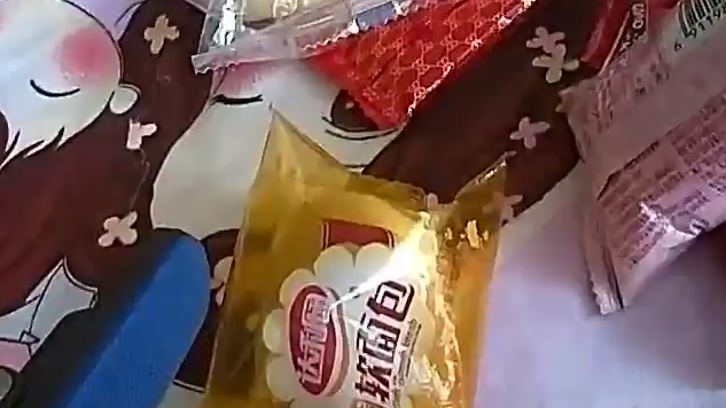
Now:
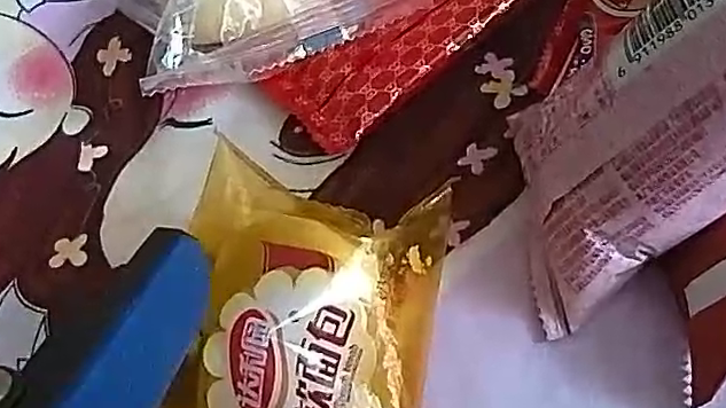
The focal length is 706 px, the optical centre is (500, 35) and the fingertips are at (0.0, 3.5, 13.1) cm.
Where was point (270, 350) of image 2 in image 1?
[330, 326]
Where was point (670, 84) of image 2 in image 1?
out of view
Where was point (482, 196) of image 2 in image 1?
[536, 170]
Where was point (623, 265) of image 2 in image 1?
[677, 239]
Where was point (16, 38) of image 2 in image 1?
[61, 18]
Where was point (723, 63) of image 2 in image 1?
out of view
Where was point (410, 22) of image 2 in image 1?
out of view
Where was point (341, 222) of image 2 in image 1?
[397, 197]
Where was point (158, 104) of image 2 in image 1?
[208, 82]
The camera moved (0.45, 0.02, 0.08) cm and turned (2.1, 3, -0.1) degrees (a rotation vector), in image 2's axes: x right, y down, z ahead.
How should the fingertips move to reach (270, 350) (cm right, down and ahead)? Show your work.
In image 1: (330, 326)
Lens distortion: too large to triangulate
Depth ~ 11.2 cm
Right of the camera ~ -4.1 cm
Down from the camera ~ 5.6 cm
Offset = (right, down, depth) - fingertips = (-4.1, 5.6, 11.2) - (0.0, 3.5, 13.1) = (-4.1, 2.1, -1.9) cm
Is that point where the fingertips would close? maybe
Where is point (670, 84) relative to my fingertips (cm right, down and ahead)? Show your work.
In image 1: out of view, so can't triangulate
Depth ~ 14.3 cm
Right of the camera = (x - centre x) * depth / focal length = (670 - 500) * 14.3 / 706 = 3.4 cm
Down from the camera = (y - centre y) * depth / focal length = (84 - 35) * 14.3 / 706 = 1.0 cm
Offset = (right, down, depth) - fingertips = (3.4, 1.0, 14.3) - (0.0, 3.5, 13.1) = (3.4, -2.5, 1.2) cm
Is that point where the fingertips would close? no
